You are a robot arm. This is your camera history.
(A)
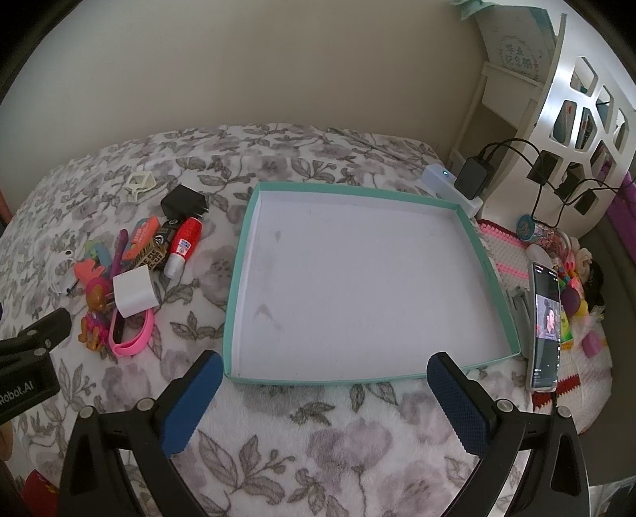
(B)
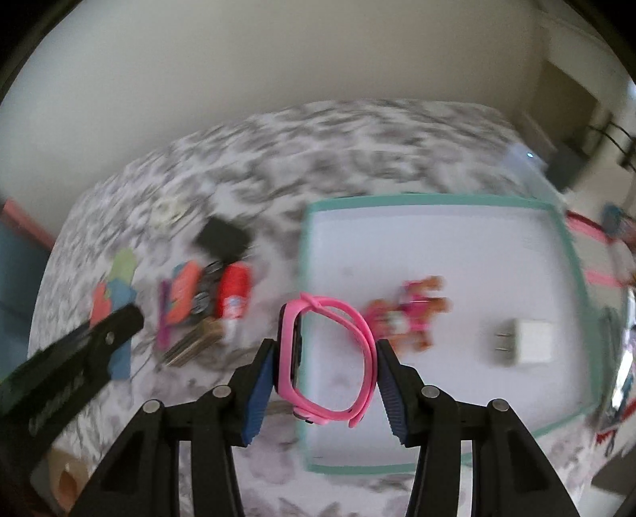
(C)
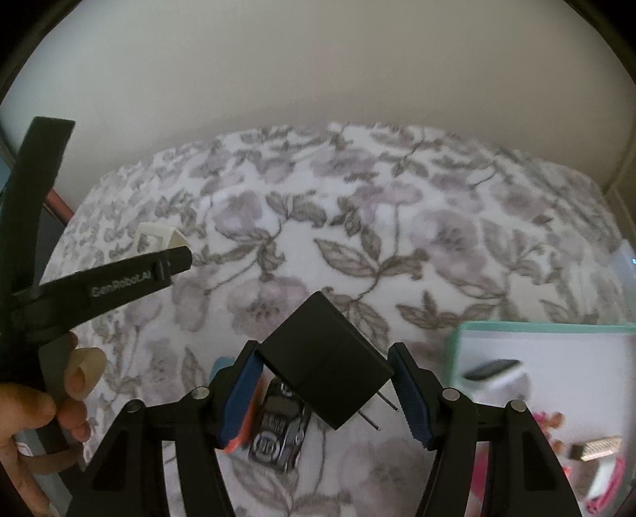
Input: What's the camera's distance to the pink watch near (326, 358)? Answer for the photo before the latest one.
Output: Approx. 190 millimetres.
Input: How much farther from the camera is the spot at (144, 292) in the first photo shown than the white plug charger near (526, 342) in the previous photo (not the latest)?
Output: 48 millimetres.
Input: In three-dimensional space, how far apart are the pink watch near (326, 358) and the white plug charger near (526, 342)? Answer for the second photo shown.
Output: Approx. 170 millimetres.
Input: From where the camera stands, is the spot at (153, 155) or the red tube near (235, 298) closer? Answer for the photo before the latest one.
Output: The red tube near (235, 298).
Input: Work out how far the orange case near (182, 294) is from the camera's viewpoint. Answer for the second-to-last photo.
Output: Approx. 226 millimetres.
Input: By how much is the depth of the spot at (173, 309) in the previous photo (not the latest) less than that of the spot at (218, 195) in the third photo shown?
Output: 58 millimetres.
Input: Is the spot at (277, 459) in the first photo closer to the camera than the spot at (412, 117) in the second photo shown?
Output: Yes.
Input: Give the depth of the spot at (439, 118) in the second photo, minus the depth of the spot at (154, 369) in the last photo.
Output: 142 millimetres.
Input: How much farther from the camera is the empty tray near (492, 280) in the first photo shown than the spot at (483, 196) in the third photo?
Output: 33 millimetres.
